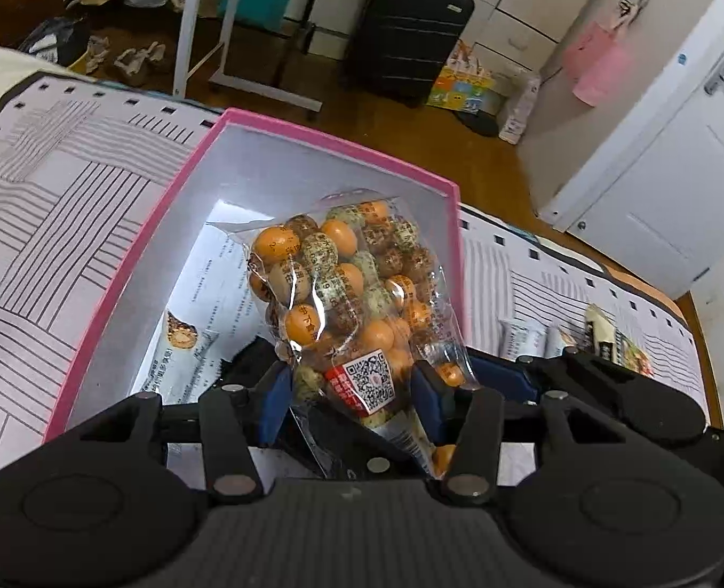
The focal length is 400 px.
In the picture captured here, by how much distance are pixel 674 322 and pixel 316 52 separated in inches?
62.77

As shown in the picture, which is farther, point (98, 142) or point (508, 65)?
point (508, 65)

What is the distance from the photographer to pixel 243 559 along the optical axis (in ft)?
0.143

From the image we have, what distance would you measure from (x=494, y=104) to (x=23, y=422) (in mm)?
1926

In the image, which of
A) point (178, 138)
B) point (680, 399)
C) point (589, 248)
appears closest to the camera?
point (680, 399)

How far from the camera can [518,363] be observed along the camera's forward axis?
0.175 m

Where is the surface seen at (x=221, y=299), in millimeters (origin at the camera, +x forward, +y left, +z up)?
(318, 117, -5)

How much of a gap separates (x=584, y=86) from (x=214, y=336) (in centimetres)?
142.8

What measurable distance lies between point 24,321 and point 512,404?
0.330 meters

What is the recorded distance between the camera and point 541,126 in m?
1.467

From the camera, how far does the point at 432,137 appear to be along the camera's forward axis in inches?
56.01

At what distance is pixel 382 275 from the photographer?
0.180 metres

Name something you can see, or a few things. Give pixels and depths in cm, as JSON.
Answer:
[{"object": "open pink box", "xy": [130, 267], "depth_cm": 20.2}, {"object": "striped bed cover", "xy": [24, 246], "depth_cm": 25.7}, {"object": "white wrapped bar", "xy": [179, 352], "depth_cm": 27.8}]

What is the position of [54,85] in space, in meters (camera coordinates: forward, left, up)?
(0.371, 0.428, 0.287)

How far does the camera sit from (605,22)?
1.050 meters

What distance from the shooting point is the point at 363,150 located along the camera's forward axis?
1.024ft

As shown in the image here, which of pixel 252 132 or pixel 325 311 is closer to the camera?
pixel 325 311

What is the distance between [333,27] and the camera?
135.7 centimetres
